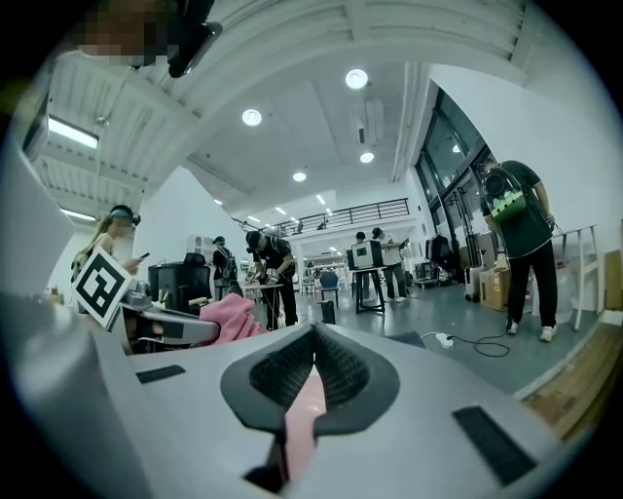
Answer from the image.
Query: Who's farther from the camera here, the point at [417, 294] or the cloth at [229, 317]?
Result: The point at [417, 294]
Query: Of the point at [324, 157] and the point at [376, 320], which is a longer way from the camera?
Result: The point at [324, 157]
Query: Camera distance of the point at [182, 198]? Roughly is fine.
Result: Approx. 2.7 metres
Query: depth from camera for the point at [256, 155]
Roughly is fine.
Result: Approx. 4.2 metres
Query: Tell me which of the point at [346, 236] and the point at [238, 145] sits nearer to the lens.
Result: The point at [238, 145]
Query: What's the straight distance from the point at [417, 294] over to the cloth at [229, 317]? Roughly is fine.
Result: Approx. 3.7 metres
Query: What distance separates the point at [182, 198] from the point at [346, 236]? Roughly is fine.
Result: Approx. 5.2 metres
